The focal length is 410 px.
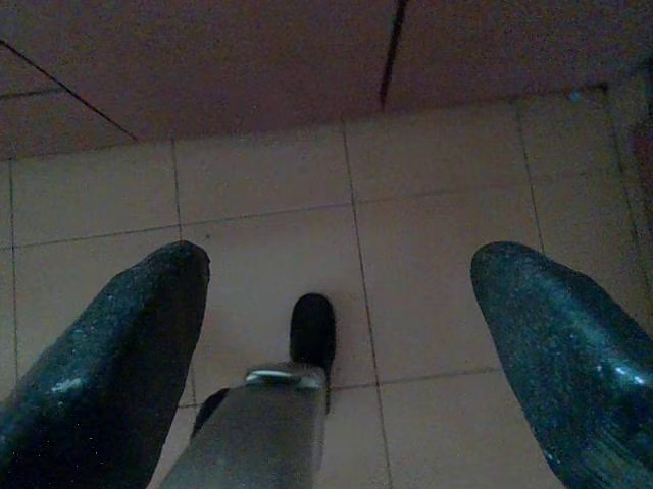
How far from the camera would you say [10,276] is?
27.27 inches

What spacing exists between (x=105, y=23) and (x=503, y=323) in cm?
42.5

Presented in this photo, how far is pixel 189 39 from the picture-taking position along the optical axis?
40.3cm

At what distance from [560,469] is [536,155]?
698 mm

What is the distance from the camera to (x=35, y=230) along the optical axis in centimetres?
70.0

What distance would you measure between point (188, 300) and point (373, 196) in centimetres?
60.3

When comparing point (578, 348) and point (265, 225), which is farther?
point (265, 225)

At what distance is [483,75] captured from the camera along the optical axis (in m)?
0.546

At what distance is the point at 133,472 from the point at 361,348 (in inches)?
23.90

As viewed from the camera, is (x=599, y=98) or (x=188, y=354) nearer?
(x=188, y=354)

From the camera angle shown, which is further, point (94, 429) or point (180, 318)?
point (180, 318)

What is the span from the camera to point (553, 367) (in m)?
0.068

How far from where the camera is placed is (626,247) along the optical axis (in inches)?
25.62

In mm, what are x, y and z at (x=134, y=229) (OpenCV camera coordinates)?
(-323, -16, 689)

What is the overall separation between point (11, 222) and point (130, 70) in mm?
443

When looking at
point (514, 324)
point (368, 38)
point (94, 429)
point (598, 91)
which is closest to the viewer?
point (94, 429)

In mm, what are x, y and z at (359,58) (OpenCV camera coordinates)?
(39, -208, 472)

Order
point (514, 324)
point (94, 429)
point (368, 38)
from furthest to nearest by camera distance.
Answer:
point (368, 38) → point (514, 324) → point (94, 429)

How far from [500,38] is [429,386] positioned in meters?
0.491

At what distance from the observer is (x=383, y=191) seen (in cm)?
67.4

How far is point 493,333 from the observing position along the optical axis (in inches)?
3.55

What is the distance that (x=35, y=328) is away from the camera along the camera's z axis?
678 millimetres

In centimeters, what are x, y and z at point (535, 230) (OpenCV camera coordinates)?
(33.7, -1.4, 65.8)
